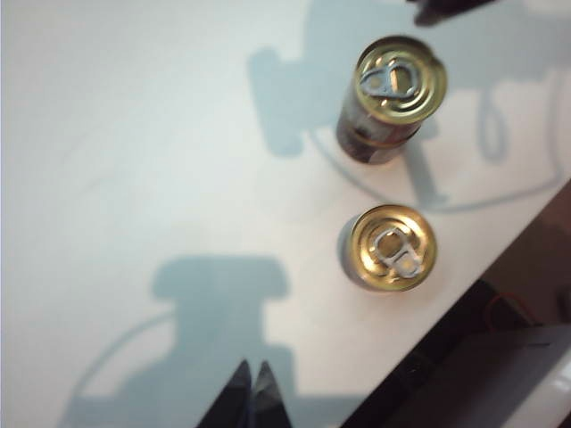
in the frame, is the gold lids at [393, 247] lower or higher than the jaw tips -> higher
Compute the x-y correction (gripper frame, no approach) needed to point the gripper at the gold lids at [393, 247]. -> right: 2.7 inches and down: 2.4 inches
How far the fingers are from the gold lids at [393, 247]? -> ~6.8 inches
